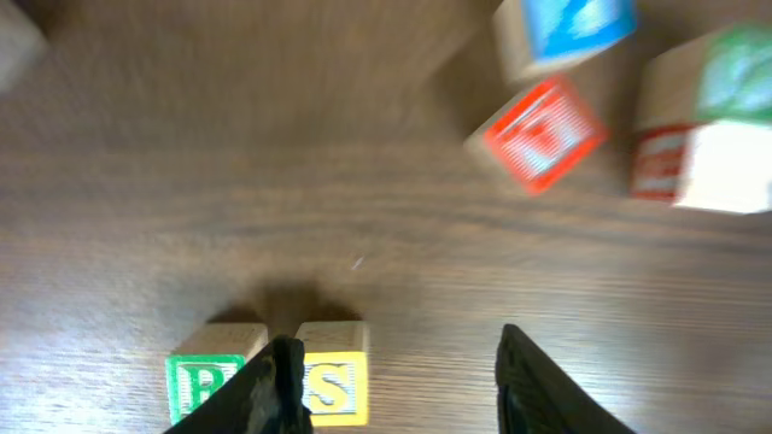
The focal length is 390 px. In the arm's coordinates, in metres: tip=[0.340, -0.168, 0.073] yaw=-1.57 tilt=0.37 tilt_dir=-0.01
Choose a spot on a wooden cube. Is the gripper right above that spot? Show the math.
Wooden cube: pixel (218, 350)
Spot straight below the gripper: (382, 277)
Error right in the picture ~ -0.064 m
Error up in the picture ~ -0.024 m
Picture right, in the arm's axes = (cos(yaw), sin(yaw)) = (cos(-1.57), sin(-1.57)) = (0.001, -1.000)
Picture up, in the arm's axes = (-sin(yaw), cos(yaw)) = (1.000, 0.001)
Move = error right * picture right + error up * picture up = -0.064 * (0.001, -1.000) + (-0.024) * (1.000, 0.001) = (-0.024, 0.064) m
New position = tip + move = (0.340, -0.168) + (-0.024, 0.064) = (0.316, -0.104) m
Distance to move = sqrt((-0.024)**2 + 0.064**2) = 0.068 m
Lined up (within 0.02 m)? 0.068 >= 0.02, so no
